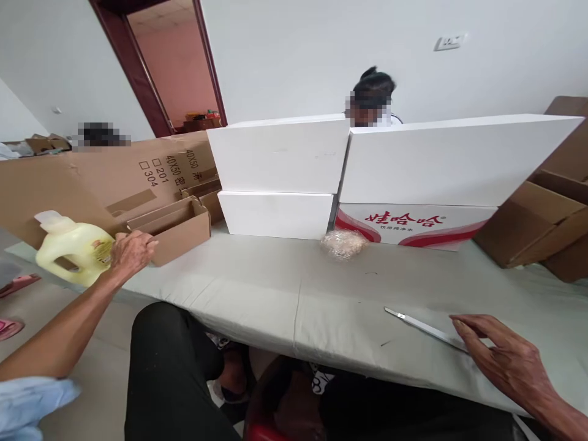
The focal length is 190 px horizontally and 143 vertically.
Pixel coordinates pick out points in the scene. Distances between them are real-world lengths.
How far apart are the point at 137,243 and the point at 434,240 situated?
79.2 centimetres

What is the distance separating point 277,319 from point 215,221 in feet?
1.807

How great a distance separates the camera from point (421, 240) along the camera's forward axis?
25.67 inches

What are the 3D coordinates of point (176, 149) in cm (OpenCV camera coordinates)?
(-42.2, -33.7, 63.1)

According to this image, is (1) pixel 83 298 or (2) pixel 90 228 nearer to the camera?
(1) pixel 83 298

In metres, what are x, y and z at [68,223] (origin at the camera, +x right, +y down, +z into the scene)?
(-0.550, 0.008, 0.382)

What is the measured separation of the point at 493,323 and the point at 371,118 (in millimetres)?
1174

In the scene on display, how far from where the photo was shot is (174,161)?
64.6 cm

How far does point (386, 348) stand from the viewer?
398mm

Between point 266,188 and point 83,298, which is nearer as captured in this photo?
point 83,298

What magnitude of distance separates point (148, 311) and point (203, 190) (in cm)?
62.5

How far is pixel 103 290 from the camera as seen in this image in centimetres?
28.2

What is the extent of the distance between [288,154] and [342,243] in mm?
358

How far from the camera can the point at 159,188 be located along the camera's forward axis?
0.622 meters

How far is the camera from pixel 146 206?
0.590 meters

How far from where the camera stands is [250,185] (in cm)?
56.2

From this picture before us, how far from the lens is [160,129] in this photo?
6.062 ft

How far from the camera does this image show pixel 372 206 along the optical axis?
0.583 m

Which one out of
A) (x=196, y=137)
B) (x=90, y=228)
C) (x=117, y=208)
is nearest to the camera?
(x=90, y=228)

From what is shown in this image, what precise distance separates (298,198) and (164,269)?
19.31 inches

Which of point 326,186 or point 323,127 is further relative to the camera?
point 326,186

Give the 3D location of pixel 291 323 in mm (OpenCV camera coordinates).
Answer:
(-9, 298, 426)

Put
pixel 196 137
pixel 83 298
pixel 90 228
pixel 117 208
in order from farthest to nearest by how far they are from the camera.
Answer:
pixel 196 137, pixel 117 208, pixel 90 228, pixel 83 298
